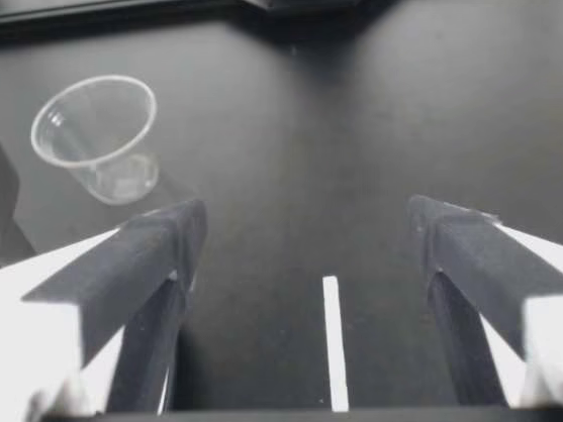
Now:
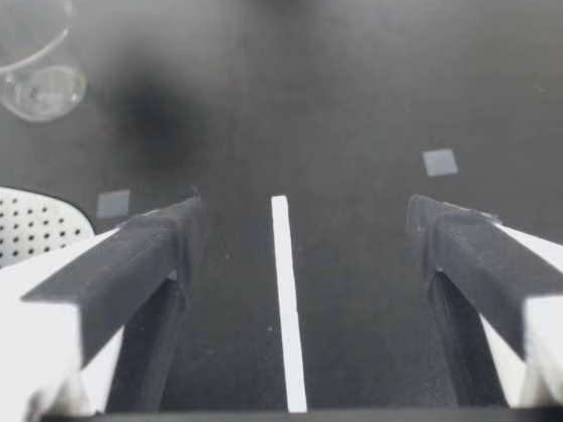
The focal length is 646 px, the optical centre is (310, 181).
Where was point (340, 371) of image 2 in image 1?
out of view
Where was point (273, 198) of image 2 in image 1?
[324, 278]
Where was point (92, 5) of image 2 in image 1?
[164, 100]
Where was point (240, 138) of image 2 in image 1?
[294, 223]
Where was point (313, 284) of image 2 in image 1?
[360, 359]
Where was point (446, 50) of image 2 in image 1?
[482, 143]
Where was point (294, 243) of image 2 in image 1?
[343, 321]
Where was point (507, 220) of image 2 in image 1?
hidden
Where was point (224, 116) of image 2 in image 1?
[281, 202]
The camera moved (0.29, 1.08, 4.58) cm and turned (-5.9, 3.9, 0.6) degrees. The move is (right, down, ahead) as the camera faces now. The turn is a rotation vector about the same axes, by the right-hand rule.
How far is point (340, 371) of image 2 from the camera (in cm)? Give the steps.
Match in image 1: out of view, so can't triangulate
Depth ≈ 33.7 cm
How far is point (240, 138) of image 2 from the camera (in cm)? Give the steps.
Match in image 1: (294, 223)
Lens distortion: small
Corrected for the turn = (294, 223) rotated by (5.9, -3.9, -0.6) degrees = (250, 157)
Disparity in y = 157 - 138 = 19 px
Pixels from centre = 157 - 181 = -24 px
Depth = (focal length * move down - pixels from centre * move ahead) / disparity = (646 * 1.08 - (-24) * 4.58) / 19 = (697.68 - (-109.92)) / 19 = 807.6 / 19 = 42.5 cm
